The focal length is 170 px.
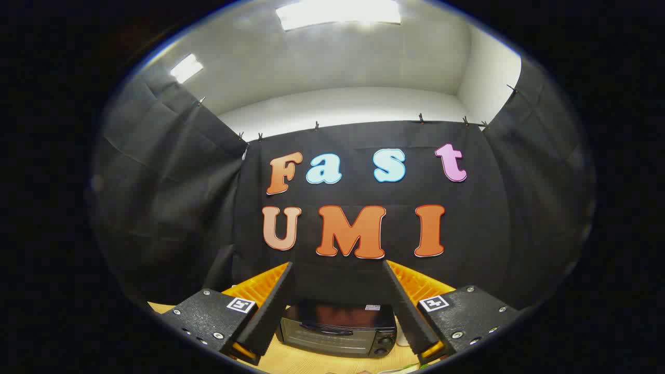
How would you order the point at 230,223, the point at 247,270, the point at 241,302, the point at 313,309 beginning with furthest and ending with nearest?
the point at 230,223
the point at 247,270
the point at 313,309
the point at 241,302

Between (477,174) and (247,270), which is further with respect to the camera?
(247,270)

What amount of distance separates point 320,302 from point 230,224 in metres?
0.79

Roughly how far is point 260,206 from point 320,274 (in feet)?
1.93

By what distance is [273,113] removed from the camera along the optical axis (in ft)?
7.55

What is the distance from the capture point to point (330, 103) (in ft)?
7.14

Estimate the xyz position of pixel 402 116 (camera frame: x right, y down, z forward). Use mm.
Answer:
(852, -1167, 1909)

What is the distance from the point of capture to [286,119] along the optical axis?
2.19 metres

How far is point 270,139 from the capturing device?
4.065ft

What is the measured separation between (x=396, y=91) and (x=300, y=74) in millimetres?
1520

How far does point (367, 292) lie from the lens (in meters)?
0.65

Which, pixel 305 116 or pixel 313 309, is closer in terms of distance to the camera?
pixel 313 309

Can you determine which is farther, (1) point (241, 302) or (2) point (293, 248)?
(2) point (293, 248)

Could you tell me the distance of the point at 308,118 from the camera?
212.1 centimetres

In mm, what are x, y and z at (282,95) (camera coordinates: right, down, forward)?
(-957, -1936, 2353)

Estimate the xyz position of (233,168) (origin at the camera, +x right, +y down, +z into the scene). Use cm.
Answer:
(-81.4, -23.1, 112.8)

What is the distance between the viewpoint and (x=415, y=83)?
1.97m

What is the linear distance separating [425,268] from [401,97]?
2.54 m

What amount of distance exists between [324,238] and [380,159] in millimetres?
571

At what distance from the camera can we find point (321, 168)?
0.98 m

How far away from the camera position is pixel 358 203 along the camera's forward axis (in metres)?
0.84

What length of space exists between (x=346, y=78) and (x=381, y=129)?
1.87 m

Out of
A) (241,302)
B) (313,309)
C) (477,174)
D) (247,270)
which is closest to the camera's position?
(241,302)
